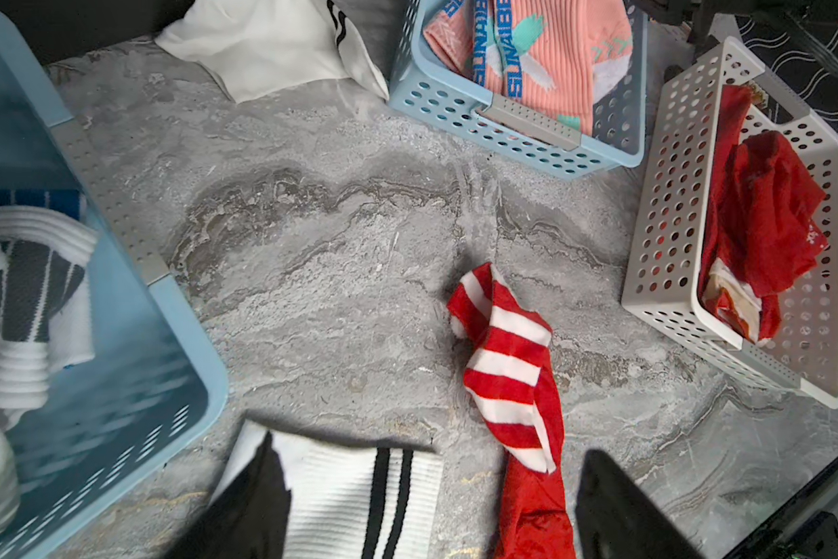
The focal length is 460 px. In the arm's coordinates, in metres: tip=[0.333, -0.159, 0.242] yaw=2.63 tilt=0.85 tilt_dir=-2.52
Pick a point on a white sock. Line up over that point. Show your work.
White sock: at (347, 545)
Where the gripper would land: (280, 402)
Error right in the image ≈ 0.043 m
Error up in the image ≈ -0.077 m
Image right, in the arm's axes = (cos(yaw), sin(yaw)) = (cos(2.63), sin(2.63)) = (-0.872, 0.490)
Image up, in the arm's axes = (-sin(yaw), cos(yaw)) = (-0.490, -0.872)
Move = error right × image right + error up × image up = 0.043 × (-0.872, 0.490) + (-0.077) × (-0.490, -0.872) = (0.000, 0.088) m
New position = tip + move = (0.333, -0.159) + (0.000, 0.088) = (0.333, -0.071) m
Length of the move = √(0.000² + 0.088²) = 0.088 m
Lined up before moving (within 0.02 m)? 0.088 ≥ 0.02, so no
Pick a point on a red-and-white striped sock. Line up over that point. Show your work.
Red-and-white striped sock: at (509, 385)
Where the gripper would land: (280, 402)
Error right in the image ≈ 0.154 m
Error up in the image ≈ 0.007 m
Image right, in the arm's axes = (cos(yaw), sin(yaw)) = (cos(2.63), sin(2.63)) = (-0.872, 0.490)
Image up, in the arm's axes = (-sin(yaw), cos(yaw)) = (-0.490, -0.872)
Move = error right × image right + error up × image up = 0.154 × (-0.872, 0.490) + 0.007 × (-0.490, -0.872) = (-0.138, 0.069) m
New position = tip + move = (0.333, -0.159) + (-0.138, 0.069) = (0.195, -0.090) m
Length of the move = √((-0.138)² + 0.069²) = 0.154 m
Lined up before moving (within 0.02 m)? 0.154 ≥ 0.02, so no
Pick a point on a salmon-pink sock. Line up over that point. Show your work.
Salmon-pink sock: at (559, 12)
Where the gripper would land: (280, 402)
Error right in the image ≈ 0.184 m
Error up in the image ≈ 0.279 m
Image right, in the arm's axes = (cos(yaw), sin(yaw)) = (cos(2.63), sin(2.63)) = (-0.872, 0.490)
Image up, in the arm's axes = (-sin(yaw), cos(yaw)) = (-0.490, -0.872)
Move = error right × image right + error up × image up = 0.184 × (-0.872, 0.490) + 0.279 × (-0.490, -0.872) = (-0.297, -0.153) m
New position = tip + move = (0.333, -0.159) + (-0.297, -0.153) = (0.036, -0.312) m
Length of the move = √((-0.297)² + (-0.153)²) = 0.334 m
Lined up before moving (within 0.02 m)? 0.334 ≥ 0.02, so no
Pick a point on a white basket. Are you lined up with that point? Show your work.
White basket: at (780, 368)
Where the gripper would land: (280, 402)
Error right in the image ≈ 0.395 m
Error up in the image ≈ 0.015 m
Image right, in the arm's axes = (cos(yaw), sin(yaw)) = (cos(2.63), sin(2.63)) = (-0.872, 0.490)
Image up, in the arm's axes = (-sin(yaw), cos(yaw)) = (-0.490, -0.872)
Move = error right × image right + error up × image up = 0.395 × (-0.872, 0.490) + 0.015 × (-0.490, -0.872) = (-0.352, 0.180) m
New position = tip + move = (0.333, -0.159) + (-0.352, 0.180) = (-0.019, 0.021) m
Length of the move = √((-0.352)² + 0.180²) = 0.395 m
Lined up (within 0.02 m)? 0.395 ≥ 0.02, so no
